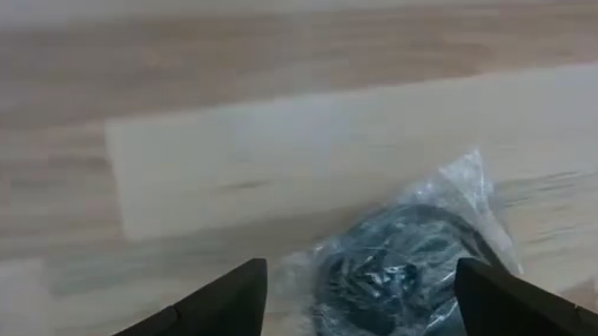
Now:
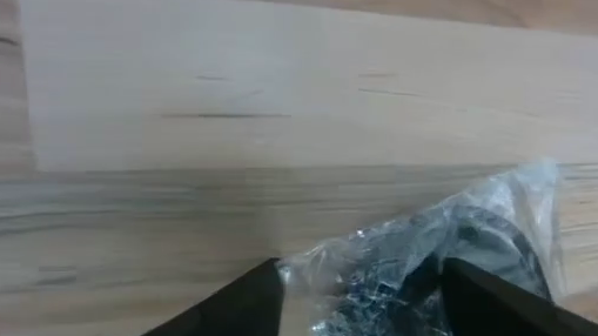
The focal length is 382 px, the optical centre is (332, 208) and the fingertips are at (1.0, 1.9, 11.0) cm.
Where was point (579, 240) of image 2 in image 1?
[563, 241]
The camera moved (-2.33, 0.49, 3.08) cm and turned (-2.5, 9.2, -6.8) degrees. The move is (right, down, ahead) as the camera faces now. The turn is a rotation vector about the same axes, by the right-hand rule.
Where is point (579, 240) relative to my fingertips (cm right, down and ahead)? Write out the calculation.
Same point in image 1: (563, 241)
Lens distortion: small
Without the rotation = (563, 241) rotated by (2.5, -9.2, 6.8) degrees = (481, 244)
Shift in x = 481 − 579 = -98 px
Pixels from centre = 481 − 332 = 149 px
Depth = (focal length × move right − pixels from centre × move ahead) / shift = (382 × (-2.33) − 149 × 3.08) / (-98) = (-890.06 − 458.92) / (-98) = -1348.98 / (-98) = 13.8 cm
Right of the camera = (x − centre x) × depth / focal length = (579 − 332) × 13.8 / 382 = 8.9 cm
Down from the camera = (y − centre y) × depth / focal length = (240 − 208) × 13.8 / 382 = 1.2 cm
From the fingertips = (right, down, depth) − fingertips = (8.9, 1.2, 13.8) − (1.0, 1.9, 11.0) = (7.9, -0.7, 2.8) cm
Is that point where the fingertips would close? no
